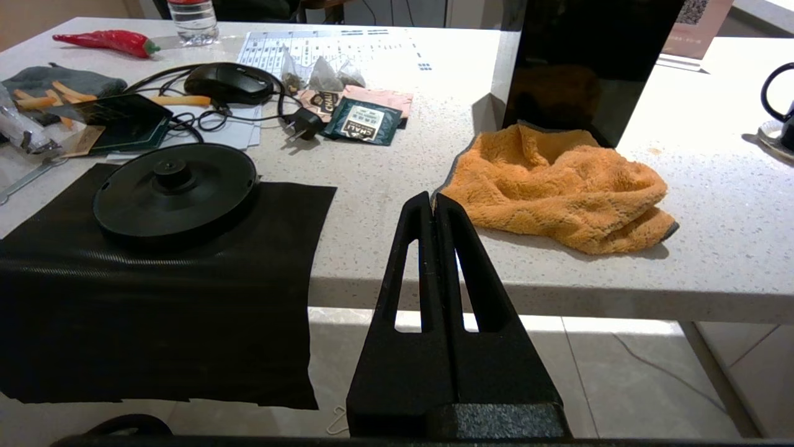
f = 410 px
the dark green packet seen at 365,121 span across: 7.4cm
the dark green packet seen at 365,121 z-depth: 46.8cm
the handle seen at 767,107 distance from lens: 46.5cm
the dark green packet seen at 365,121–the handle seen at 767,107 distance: 45.9cm
